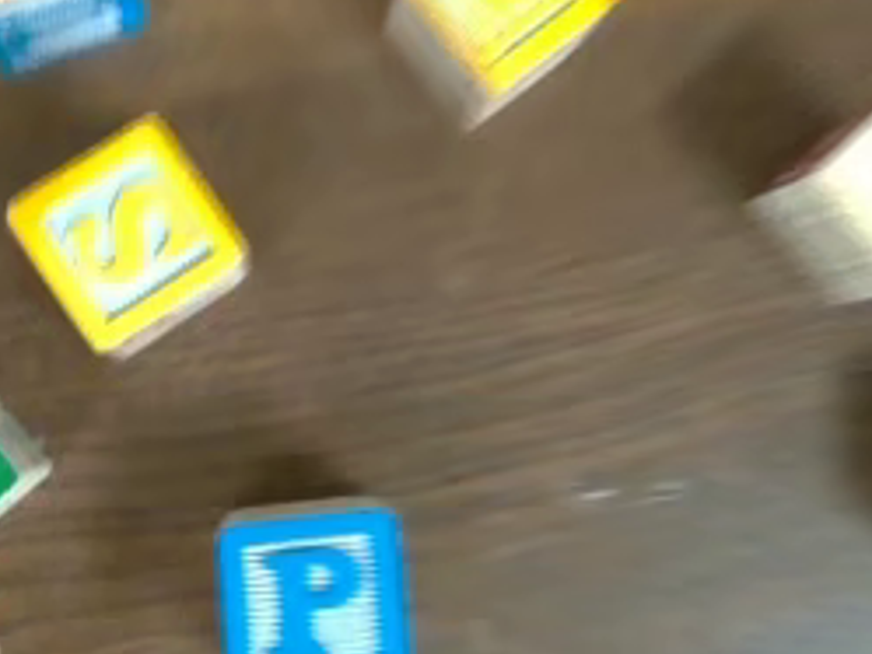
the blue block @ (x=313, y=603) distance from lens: 20.5 centimeters.
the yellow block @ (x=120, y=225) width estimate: 3.3 centimeters.
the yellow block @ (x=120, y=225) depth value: 21.2 centimeters.
